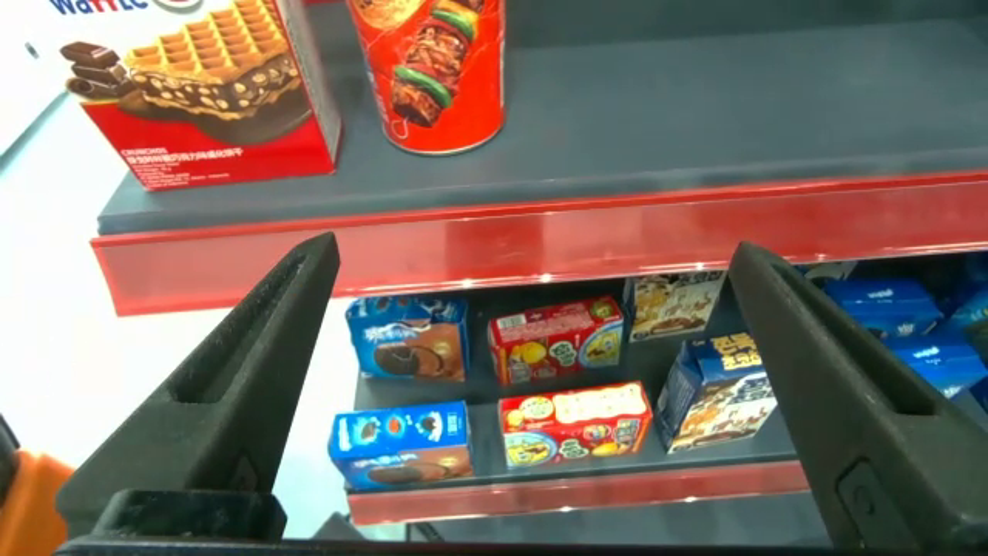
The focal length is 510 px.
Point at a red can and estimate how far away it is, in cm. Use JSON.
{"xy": [429, 39], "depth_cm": 21.8}
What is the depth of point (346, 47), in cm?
33.3
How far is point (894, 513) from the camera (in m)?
0.073
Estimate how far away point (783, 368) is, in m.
0.103
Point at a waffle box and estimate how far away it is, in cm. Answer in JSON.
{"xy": [196, 82], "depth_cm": 21.1}
